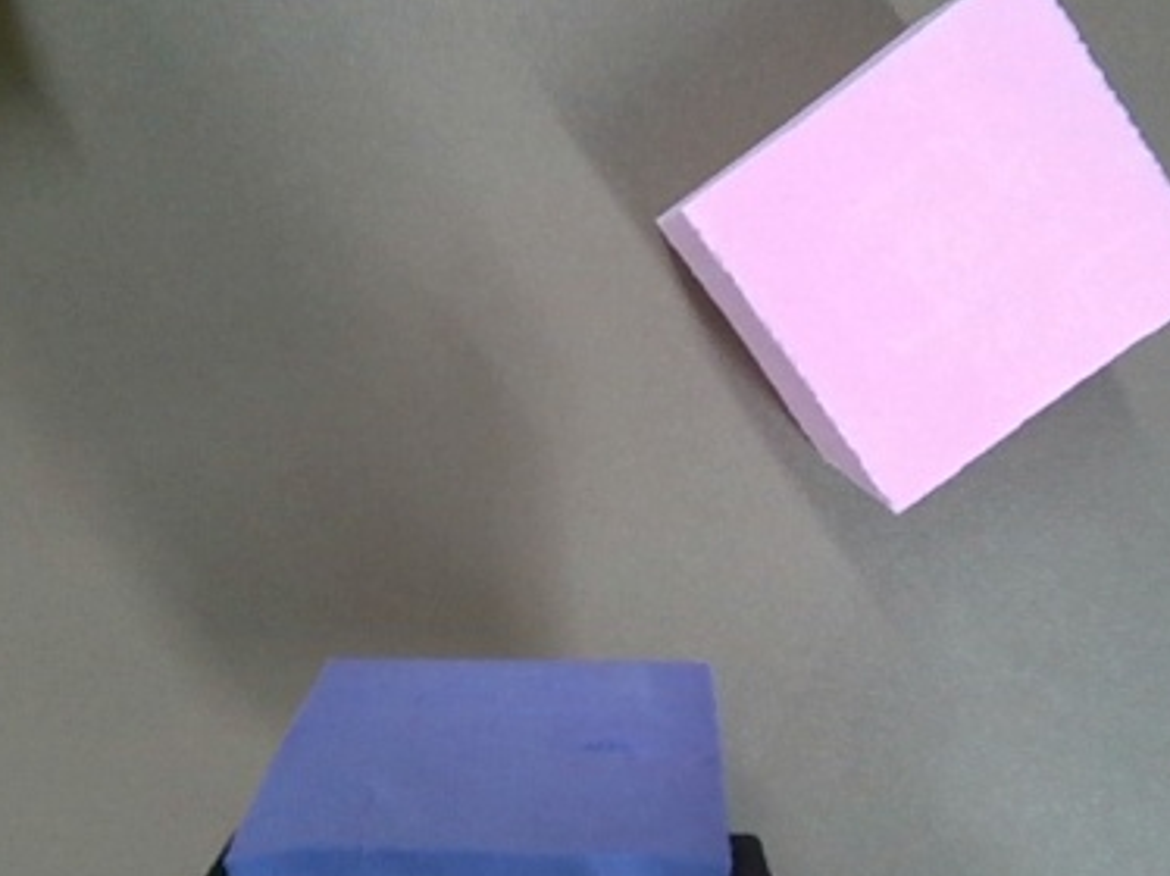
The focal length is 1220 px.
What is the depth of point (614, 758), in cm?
15.5
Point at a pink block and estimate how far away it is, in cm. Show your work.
Pixel: (958, 233)
Opposite edges: (840, 87), (1059, 396)
Apparent size = sqrt((1059 - 840)^2 + (396 - 87)^2) = 379 px
Real size: about 5.9 cm
Distance = focal length * real size / apparent size = 1220 * 5.9 / 379 = 19.0 cm
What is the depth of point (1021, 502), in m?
0.252
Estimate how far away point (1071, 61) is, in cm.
18.1
